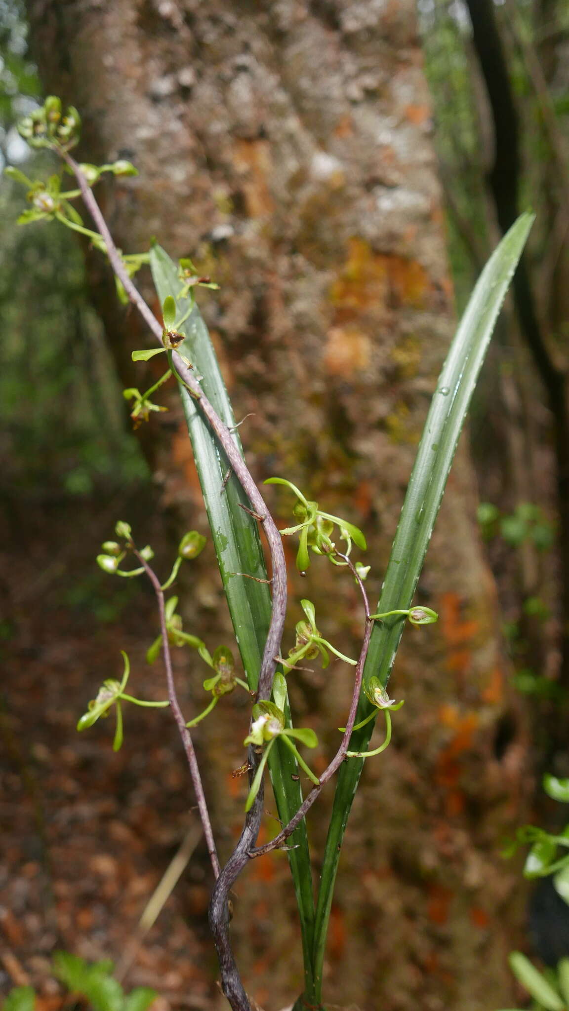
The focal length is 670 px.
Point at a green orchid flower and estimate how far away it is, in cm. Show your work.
Position in the image: (267, 738)
Opposite edges: (248, 810), (275, 705)
Span in pixels = sqrt((275 - 248)^2 + (810 - 705)^2) = 108 px
Real span: about 3.0 cm
Depth = focal length * real span / span in pixels = 670 * 3.0 / 108 = 18.6 cm
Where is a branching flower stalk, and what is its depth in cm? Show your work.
Position in the image: (178, 715)
Opposite edges: (133, 542), (218, 875)
Span in pixels = sqrt((218 - 133)^2 + (875 - 542)^2) = 344 px
Real span: about 11.8 cm
Depth = focal length * real span / span in pixels = 670 * 11.8 / 344 = 23.0 cm
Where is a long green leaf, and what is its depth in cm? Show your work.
Position in the image: (418, 530)
Opposite edges: (297, 1003), (527, 214)
Span in pixels = sqrt((527 - 297)^2 + (1003 - 214)^2) = 822 px
Real span: about 27.8 cm
Depth = focal length * real span / span in pixels = 670 * 27.8 / 822 = 22.7 cm
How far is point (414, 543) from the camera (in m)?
0.225
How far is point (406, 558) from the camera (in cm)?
22.5
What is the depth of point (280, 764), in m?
0.205
